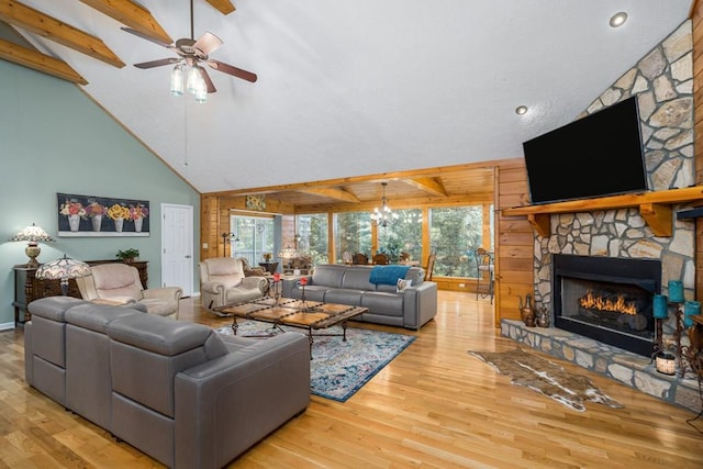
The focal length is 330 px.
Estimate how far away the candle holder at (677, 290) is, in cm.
262.1
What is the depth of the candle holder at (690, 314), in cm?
252.0
